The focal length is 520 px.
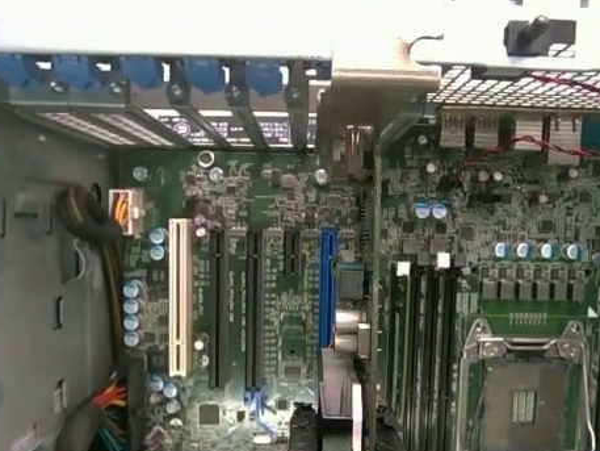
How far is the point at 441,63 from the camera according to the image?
141 mm

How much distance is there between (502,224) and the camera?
289 millimetres

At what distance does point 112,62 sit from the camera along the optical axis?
0.176 metres

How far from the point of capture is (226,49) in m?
0.140

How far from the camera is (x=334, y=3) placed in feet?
0.458

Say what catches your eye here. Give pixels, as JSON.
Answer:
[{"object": "gpu", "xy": [344, 380]}]

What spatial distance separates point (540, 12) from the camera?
0.465ft

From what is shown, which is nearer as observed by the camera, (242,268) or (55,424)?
(55,424)

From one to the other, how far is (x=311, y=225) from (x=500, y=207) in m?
0.107

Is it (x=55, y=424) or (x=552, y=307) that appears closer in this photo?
(x=55, y=424)

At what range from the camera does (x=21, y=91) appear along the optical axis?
181 millimetres

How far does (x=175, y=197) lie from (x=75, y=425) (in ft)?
0.413

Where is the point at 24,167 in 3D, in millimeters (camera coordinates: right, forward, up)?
(-107, 206, 22)

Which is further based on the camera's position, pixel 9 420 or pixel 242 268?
pixel 242 268

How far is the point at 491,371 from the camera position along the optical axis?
287 mm

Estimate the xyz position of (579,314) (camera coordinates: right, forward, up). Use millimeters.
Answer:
(161, 288, -51)

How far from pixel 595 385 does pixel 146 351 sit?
10.22 inches

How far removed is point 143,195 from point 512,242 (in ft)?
0.683
